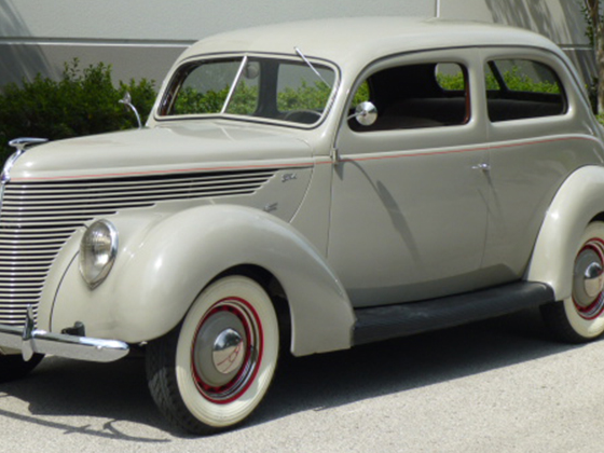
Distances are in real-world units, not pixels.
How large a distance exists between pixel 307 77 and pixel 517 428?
219 centimetres

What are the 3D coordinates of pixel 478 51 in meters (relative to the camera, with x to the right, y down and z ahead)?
(1.01, -1.01, 6.97)

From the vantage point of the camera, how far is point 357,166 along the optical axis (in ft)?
20.6

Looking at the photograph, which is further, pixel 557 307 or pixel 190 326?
pixel 557 307

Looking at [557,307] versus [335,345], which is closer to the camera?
[335,345]

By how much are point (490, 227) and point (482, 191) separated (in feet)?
0.71

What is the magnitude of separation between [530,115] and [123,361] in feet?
9.50

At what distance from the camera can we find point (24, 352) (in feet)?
17.3

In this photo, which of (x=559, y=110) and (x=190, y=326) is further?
(x=559, y=110)

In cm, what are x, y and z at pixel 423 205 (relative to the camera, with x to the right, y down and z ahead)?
(65, -11, 655)

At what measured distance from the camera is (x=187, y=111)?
7.16 m

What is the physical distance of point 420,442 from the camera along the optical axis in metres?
5.45

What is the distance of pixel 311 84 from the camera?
21.4ft

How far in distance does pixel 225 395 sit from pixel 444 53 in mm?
2425

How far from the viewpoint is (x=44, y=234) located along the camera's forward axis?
18.2 feet

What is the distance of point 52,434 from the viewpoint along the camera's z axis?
5.52 meters

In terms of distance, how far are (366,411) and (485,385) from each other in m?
0.82

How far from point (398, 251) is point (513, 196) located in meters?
0.93

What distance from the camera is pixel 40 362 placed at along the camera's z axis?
6801 mm

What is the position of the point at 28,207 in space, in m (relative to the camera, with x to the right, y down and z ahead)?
(-1.26, -0.09, 5.53)

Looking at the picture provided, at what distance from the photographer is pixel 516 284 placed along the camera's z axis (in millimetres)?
7087

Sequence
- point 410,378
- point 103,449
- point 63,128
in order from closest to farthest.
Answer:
point 103,449 < point 410,378 < point 63,128

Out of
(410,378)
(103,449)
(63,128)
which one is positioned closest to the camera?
(103,449)
